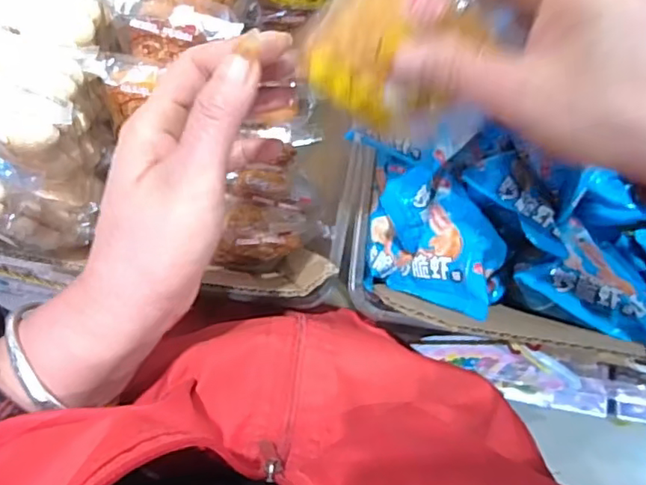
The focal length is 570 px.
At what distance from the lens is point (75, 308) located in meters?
0.24

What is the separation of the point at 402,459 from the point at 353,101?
0.527 feet

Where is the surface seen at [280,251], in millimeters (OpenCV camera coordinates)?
(-34, 7, 426)

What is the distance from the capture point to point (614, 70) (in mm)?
213

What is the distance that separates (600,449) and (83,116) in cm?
144.2

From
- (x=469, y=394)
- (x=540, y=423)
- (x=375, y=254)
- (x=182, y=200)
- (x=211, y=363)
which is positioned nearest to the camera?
(x=182, y=200)

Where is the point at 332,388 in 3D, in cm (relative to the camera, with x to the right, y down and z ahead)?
(0.3, 7.3, 28.9)

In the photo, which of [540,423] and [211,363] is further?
[540,423]

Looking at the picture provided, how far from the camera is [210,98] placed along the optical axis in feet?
0.76

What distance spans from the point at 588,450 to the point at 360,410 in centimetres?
134.9

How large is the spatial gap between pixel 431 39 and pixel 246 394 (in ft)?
0.61

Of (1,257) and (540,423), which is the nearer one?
(1,257)

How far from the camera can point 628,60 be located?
0.697 feet

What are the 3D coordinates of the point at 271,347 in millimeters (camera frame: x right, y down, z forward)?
(-28, 55, 297)

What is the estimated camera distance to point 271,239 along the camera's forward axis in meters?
0.41

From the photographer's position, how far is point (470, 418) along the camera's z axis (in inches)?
12.53

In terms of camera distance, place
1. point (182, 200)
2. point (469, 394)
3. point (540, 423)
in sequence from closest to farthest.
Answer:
point (182, 200)
point (469, 394)
point (540, 423)

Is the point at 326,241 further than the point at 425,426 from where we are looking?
Yes

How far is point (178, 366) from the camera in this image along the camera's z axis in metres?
0.29

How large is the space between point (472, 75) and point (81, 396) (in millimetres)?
215

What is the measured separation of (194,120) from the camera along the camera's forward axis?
0.761 ft

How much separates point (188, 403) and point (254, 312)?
15.0 cm

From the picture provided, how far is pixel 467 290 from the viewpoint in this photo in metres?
0.35
